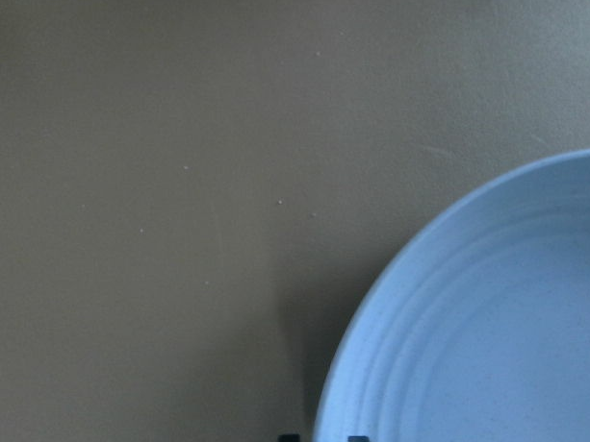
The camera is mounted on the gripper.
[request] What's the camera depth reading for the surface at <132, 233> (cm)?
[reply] 16.6
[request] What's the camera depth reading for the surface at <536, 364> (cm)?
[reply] 17.6
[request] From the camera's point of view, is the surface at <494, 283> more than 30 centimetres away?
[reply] no
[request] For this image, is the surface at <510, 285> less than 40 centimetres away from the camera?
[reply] yes
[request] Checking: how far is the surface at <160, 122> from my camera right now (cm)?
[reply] 16.9
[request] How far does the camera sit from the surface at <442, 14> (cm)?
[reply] 18.2
